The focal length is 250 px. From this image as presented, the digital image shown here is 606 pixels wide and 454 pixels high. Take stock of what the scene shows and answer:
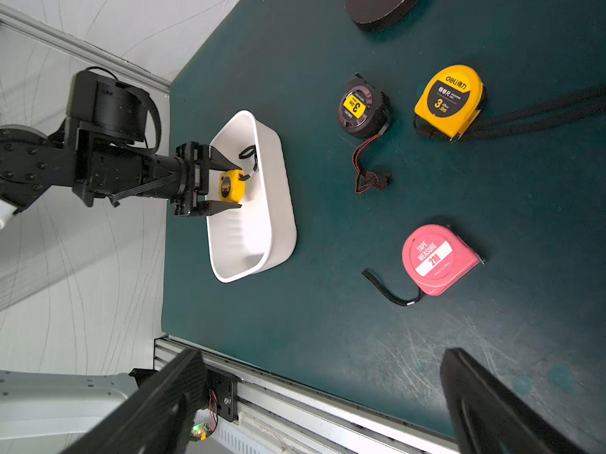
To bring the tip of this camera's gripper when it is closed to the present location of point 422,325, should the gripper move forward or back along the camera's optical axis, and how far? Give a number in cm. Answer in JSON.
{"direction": "forward", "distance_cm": 17.2}

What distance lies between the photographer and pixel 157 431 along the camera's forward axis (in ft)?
0.28

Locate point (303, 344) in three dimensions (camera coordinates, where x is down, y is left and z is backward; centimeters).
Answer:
(15.9, -0.3, -37.3)

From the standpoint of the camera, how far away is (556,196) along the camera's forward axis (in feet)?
0.67

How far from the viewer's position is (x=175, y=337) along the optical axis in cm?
66.8

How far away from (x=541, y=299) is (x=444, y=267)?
2.99 inches

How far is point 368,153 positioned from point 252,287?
0.29m

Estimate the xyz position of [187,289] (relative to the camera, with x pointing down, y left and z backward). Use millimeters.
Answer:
(140, 274, -627)

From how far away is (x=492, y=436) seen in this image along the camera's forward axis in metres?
0.07

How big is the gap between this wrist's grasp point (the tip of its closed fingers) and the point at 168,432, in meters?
0.05

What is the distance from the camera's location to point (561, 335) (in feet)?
0.65

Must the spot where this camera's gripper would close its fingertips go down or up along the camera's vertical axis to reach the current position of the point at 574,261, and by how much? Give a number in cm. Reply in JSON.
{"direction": "up", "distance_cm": 2.3}

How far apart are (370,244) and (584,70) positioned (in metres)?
0.24

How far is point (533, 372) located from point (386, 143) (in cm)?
25.1

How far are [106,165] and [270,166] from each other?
0.646 ft

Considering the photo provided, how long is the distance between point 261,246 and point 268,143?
163mm

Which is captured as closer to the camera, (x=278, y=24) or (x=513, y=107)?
(x=513, y=107)

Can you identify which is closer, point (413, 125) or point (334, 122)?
point (413, 125)

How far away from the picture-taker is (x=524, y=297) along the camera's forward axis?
0.21 m

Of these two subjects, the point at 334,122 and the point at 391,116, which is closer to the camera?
the point at 391,116

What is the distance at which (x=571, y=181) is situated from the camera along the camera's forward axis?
198 mm

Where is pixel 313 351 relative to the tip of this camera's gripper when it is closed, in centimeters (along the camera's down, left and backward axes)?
(11.4, -1.1, -26.5)

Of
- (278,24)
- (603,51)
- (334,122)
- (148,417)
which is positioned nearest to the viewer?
(148,417)

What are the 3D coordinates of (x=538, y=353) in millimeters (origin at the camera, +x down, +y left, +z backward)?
(98, -197, -205)

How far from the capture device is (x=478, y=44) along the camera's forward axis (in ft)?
0.82

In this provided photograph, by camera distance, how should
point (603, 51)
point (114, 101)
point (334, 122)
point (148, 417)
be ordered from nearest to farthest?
point (148, 417) < point (603, 51) < point (114, 101) < point (334, 122)

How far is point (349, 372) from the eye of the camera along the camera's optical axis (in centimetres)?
32.1
